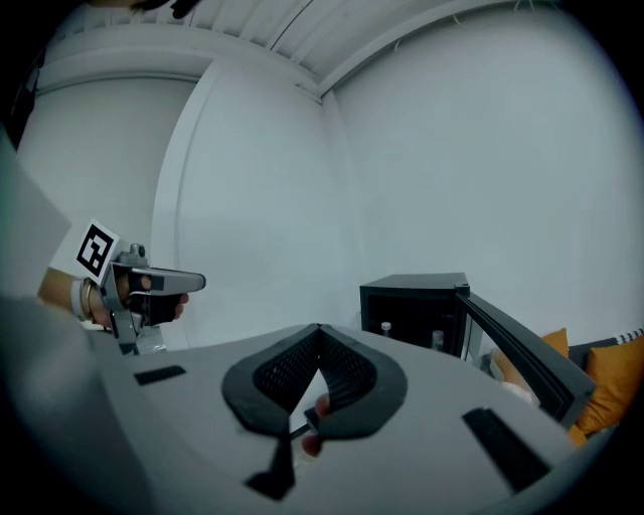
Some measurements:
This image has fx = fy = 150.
Compute the norm of the vector from the spot at (289, 225) to the spot at (398, 235). Give it in centimetres. Return JSON.
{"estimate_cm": 60.6}
From where this photo was taken, how far away is the spot at (251, 174), in centimetres? Return JSON.
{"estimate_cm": 67.2}
Please report the distance between the lens and the spot at (289, 225). Give it in centimetres. Return JSON.
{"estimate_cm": 79.4}
